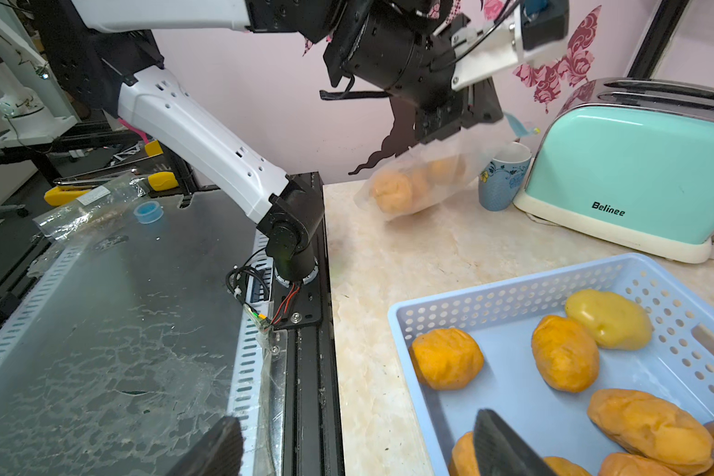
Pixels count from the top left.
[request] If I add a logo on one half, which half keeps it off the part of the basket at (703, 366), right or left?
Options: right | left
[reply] left
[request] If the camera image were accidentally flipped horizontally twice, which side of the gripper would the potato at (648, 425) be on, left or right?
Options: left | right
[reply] right
